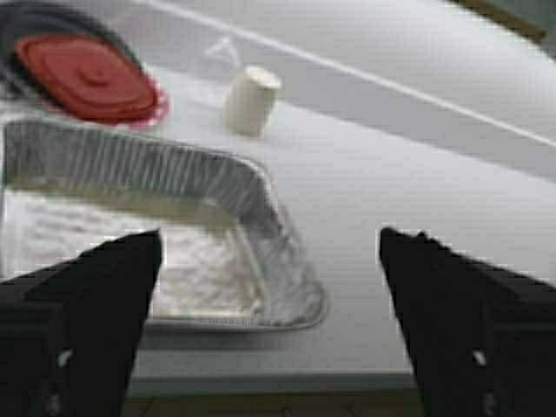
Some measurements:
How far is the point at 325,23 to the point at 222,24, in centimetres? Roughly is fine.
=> 16
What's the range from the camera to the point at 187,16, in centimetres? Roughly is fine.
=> 80
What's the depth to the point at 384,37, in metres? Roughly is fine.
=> 0.92
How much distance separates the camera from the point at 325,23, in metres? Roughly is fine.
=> 0.87
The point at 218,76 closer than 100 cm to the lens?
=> Yep.
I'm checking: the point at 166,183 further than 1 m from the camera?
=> Nope.
